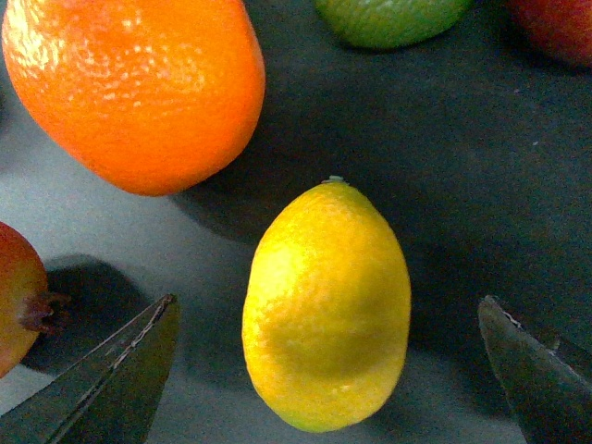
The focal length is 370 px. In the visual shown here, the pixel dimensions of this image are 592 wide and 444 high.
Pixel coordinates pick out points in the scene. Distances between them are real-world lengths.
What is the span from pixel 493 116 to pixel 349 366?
121mm

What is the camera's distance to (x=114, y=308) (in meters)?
0.159

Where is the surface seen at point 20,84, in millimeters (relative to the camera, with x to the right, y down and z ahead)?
(-81, -42, 107)

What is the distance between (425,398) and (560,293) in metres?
0.061

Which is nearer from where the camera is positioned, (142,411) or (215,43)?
(142,411)

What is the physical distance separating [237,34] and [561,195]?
0.131m

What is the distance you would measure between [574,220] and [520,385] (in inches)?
3.28

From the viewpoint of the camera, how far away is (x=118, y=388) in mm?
72

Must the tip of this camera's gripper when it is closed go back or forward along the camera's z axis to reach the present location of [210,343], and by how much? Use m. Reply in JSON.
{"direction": "forward", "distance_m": 0.047}

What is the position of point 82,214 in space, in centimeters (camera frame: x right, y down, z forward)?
(-10.3, -0.6, 17.6)

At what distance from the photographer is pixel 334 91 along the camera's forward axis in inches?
6.67

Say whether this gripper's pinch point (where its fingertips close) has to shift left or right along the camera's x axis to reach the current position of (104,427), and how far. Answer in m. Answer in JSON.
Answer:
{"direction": "left", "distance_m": 0.044}

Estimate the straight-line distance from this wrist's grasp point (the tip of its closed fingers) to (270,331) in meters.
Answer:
0.016

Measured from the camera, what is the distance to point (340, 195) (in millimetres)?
115

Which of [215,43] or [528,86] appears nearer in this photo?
[215,43]

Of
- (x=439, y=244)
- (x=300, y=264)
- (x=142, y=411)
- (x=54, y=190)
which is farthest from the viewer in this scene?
(x=54, y=190)

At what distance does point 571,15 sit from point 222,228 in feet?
0.502

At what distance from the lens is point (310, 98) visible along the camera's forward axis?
0.559 feet

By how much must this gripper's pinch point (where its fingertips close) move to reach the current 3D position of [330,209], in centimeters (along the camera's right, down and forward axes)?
(0.2, -2.8, 0.9)

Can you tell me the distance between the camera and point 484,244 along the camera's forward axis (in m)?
0.140

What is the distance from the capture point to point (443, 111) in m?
0.158

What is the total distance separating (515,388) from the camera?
0.283 feet

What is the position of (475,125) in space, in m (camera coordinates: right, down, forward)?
(0.075, -0.042, 0.153)

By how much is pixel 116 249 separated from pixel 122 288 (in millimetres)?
19

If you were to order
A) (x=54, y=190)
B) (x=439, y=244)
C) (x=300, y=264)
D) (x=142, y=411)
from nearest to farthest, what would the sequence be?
(x=142, y=411)
(x=300, y=264)
(x=439, y=244)
(x=54, y=190)

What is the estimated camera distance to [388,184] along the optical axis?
153 mm
